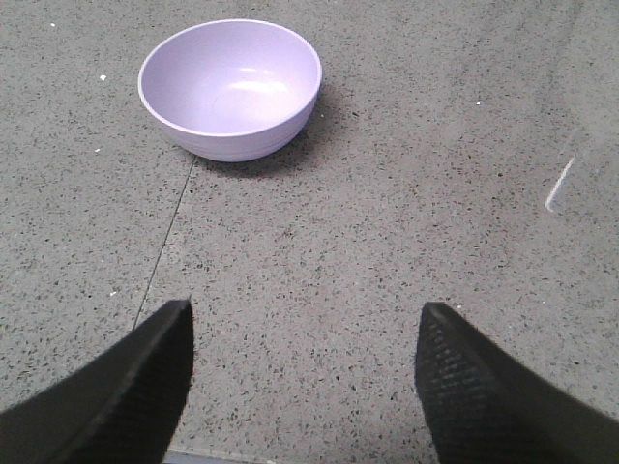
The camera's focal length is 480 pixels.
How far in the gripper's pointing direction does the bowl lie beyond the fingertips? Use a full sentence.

Moving straight along its axis, the tool tip reaches the level of the bowl after 31.7 centimetres.

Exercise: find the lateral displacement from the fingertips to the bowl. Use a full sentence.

The lateral shift required before the jaws line up with the bowl is 6.3 centimetres to the left.

